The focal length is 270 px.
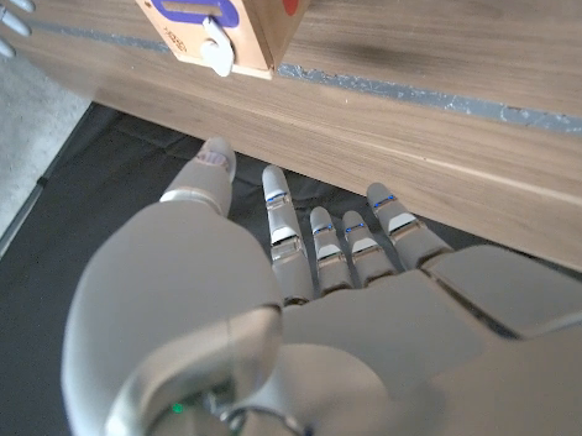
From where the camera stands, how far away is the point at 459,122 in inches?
9.68

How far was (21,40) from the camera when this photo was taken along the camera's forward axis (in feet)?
1.674

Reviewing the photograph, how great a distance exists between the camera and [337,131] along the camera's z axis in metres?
0.332

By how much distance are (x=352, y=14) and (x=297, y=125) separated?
6.22 inches

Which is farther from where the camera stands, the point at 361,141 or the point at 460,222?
the point at 460,222

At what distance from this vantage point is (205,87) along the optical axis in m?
0.373

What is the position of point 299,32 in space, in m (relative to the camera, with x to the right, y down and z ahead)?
(0.007, -0.144, 0.237)

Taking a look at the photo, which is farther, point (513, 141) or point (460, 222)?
point (460, 222)

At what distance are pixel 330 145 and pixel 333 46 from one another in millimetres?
139

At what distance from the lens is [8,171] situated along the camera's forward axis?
2.473 feet

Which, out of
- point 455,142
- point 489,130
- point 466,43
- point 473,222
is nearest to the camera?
point 466,43

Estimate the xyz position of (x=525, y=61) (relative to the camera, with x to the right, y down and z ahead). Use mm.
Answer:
(148, -91, 183)

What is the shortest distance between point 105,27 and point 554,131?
48.9 centimetres

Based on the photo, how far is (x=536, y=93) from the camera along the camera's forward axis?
197mm

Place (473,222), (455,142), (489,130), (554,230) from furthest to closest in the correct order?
(473,222) > (554,230) > (455,142) > (489,130)

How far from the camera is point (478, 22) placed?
0.177m

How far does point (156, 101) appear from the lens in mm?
489

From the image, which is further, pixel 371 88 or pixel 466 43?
pixel 371 88

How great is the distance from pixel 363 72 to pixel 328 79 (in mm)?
37

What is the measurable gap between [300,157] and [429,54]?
243 mm

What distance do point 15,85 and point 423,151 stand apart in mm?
1022

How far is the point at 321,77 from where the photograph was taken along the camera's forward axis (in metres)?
0.268

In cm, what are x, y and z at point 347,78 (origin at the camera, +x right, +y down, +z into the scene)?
(5.1, -11.7, 25.6)
